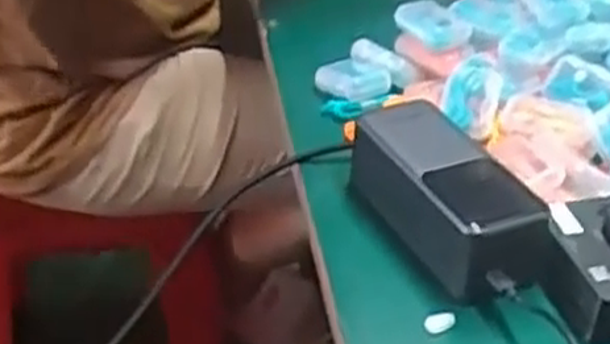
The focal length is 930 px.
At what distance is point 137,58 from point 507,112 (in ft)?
1.32

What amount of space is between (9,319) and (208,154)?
845mm

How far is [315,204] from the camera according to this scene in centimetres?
57.7

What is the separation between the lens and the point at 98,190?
2.893 feet

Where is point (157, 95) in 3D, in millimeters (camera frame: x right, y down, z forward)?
(-145, -75, 909)

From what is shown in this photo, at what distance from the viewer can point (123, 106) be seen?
82.7 cm

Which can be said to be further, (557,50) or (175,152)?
(175,152)

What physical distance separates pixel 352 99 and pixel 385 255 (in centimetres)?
14.3

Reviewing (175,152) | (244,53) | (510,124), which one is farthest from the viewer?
(244,53)

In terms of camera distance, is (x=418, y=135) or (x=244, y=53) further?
(x=244, y=53)

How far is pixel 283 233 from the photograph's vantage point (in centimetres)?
102.9

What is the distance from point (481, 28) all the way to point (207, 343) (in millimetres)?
650

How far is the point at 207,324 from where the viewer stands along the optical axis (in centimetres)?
115.4

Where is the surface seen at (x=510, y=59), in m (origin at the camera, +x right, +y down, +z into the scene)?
(0.138, -0.075, 0.631)

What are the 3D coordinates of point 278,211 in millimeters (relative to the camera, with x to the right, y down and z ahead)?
(-28, 41, 981)

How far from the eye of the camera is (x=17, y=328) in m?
1.54

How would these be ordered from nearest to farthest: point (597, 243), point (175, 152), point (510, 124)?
point (597, 243), point (510, 124), point (175, 152)

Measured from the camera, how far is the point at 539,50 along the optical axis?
623 mm

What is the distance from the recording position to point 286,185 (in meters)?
0.94

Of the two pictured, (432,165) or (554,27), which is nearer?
(432,165)

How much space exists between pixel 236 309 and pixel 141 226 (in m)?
0.20

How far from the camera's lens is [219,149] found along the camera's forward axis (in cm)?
84.2

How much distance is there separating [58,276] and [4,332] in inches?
7.58
